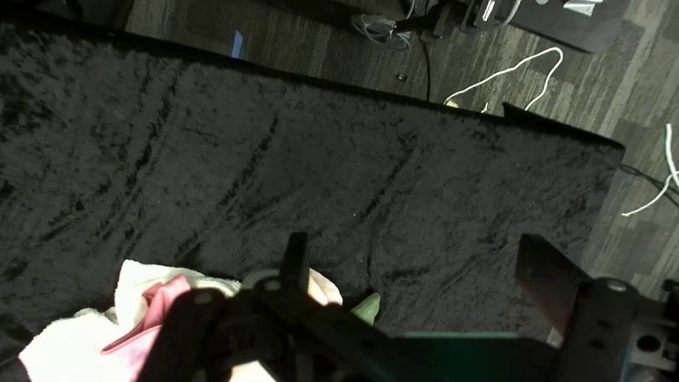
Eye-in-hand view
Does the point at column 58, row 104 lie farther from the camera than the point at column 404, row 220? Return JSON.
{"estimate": false}

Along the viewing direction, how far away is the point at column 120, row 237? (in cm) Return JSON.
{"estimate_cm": 46.4}

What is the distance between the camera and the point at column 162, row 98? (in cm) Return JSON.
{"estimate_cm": 42.8}

